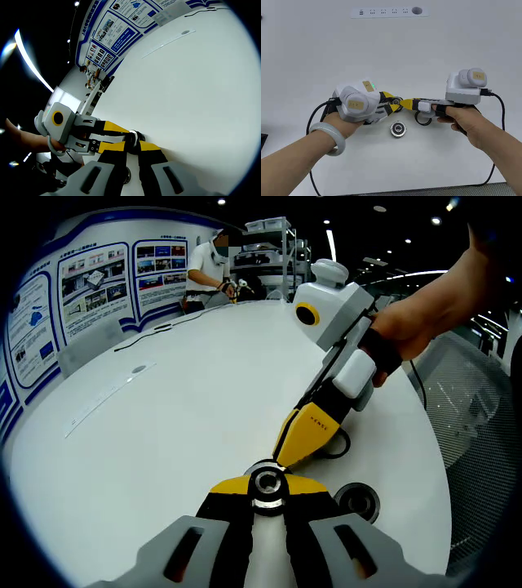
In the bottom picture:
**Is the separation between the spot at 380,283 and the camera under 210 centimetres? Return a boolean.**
false

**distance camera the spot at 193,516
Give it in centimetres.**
10.8 centimetres

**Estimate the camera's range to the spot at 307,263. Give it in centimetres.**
252.5 centimetres

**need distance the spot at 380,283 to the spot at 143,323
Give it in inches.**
216.3 inches

